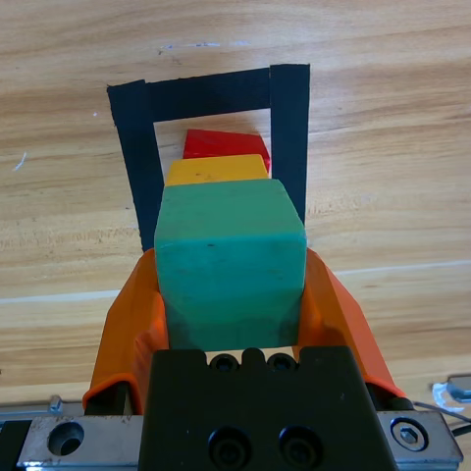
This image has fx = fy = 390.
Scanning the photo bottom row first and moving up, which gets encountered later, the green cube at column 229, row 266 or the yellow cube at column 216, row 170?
The yellow cube
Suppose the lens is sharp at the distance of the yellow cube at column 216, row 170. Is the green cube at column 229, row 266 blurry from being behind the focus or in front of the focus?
In front of the focus
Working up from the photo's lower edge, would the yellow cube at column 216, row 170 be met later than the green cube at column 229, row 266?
Yes
